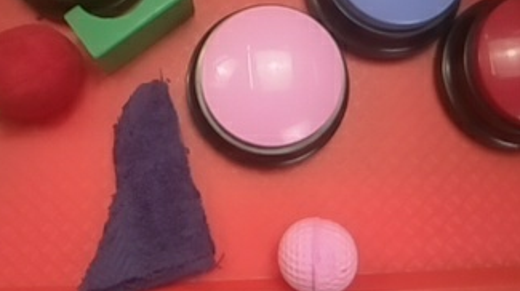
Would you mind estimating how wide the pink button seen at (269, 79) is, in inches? Something like 3 inches.
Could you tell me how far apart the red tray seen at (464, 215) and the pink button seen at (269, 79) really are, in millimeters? Just about 132 millimeters.
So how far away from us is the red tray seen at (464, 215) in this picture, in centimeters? 29 centimeters, roughly.
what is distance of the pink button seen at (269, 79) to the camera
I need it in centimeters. It's 26 centimeters away.
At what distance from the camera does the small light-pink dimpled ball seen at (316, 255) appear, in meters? Its depth is about 0.26 meters.
